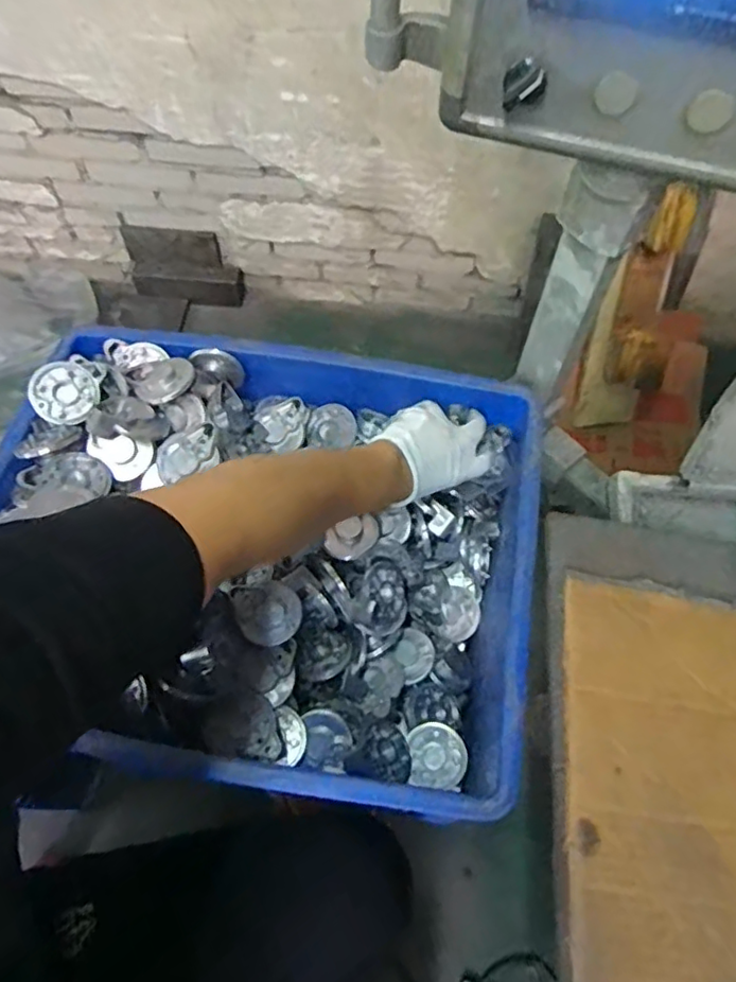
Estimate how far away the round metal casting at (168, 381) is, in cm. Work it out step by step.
Endpoints: (133, 381), (193, 381)
Real size: about 6.2 cm
Size in the image = 193 - 133 = 60 px
Focal length: about 630 px
Depth = focal length * real size / size in the image = 630 * 6.2 / 60 = 65.1 cm
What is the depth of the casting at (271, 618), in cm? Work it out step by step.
Endpoints: (234, 613), (302, 613)
Real size: about 6.8 cm
Size in the image = 302 - 234 = 68 px
Depth = focal length * real size / size in the image = 630 * 6.8 / 68 = 63.0 cm
